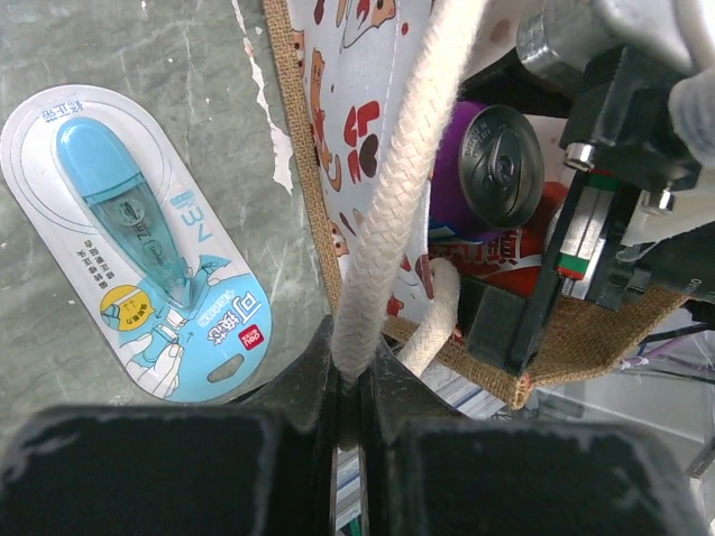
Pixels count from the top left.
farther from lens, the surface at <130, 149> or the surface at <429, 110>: the surface at <130, 149>
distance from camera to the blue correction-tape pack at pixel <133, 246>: 200 mm
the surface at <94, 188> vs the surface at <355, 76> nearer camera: the surface at <355, 76>
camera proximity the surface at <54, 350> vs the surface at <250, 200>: the surface at <54, 350>
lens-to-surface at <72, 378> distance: 204 mm
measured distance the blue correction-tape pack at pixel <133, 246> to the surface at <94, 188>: 29 mm
